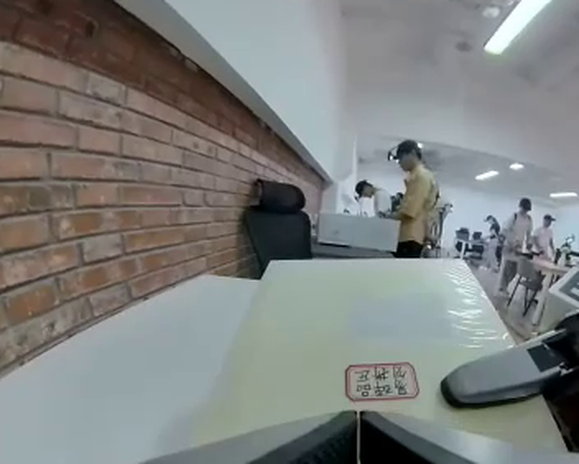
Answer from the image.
1. Depth of the surface at (x=497, y=143) from the viewer? Reply in plain English.
The camera's distance to the surface at (x=497, y=143) comes out to 2.73 m.
2. If I'm looking through this camera, how far away is the surface at (x=423, y=69)? Reply in plain English.
Seen from the camera, the surface at (x=423, y=69) lies at a depth of 2.87 m.
3. Can you tell how far the surface at (x=440, y=74) is from the camera? Reply in plain English.
Along the camera's viewing axis, the surface at (x=440, y=74) is 2.81 m out.
4. distance from camera to the surface at (x=477, y=426)? Reply in plain English.
Judging by eye, the surface at (x=477, y=426) is 0.08 m from the camera.
5. What's the depth of the surface at (x=216, y=137) in this frame? Reply in plain English.
In this image, the depth of the surface at (x=216, y=137) is roughly 0.98 m.
6. how far apart the surface at (x=477, y=426) and the surface at (x=138, y=352)
Reply in plain English.
The surface at (x=477, y=426) and the surface at (x=138, y=352) are 0.53 m apart.
7. How far back from the lens is the surface at (x=339, y=119)? Reply in plain English.
The depth at the surface at (x=339, y=119) is 3.05 m.
